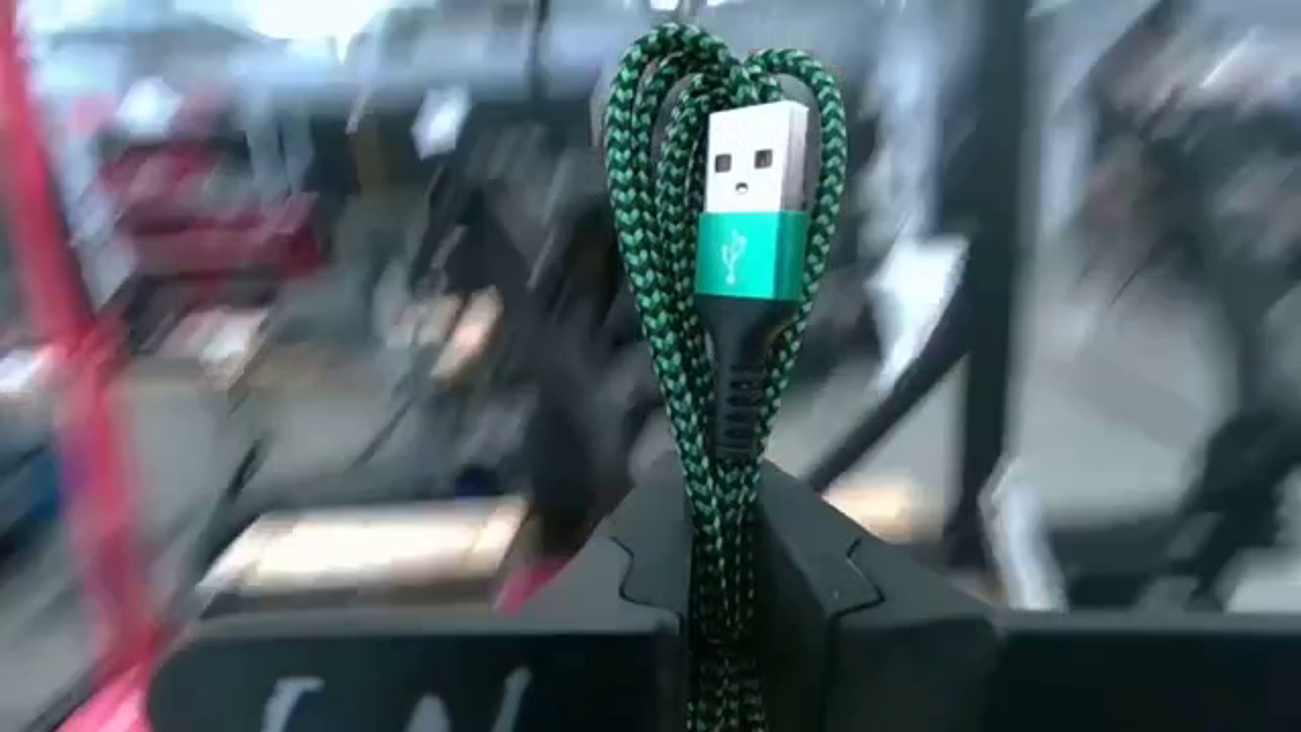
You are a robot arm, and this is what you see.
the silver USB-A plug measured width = 13mm.
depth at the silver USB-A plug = 83mm.
